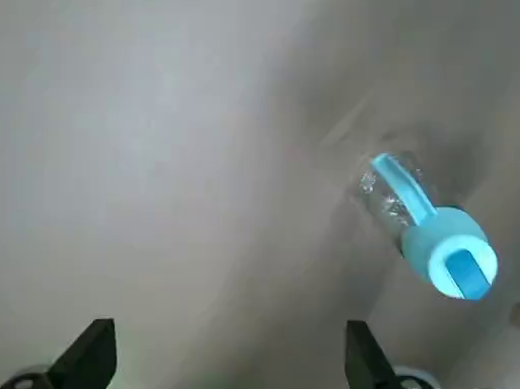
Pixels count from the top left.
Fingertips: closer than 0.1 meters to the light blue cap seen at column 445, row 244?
No.
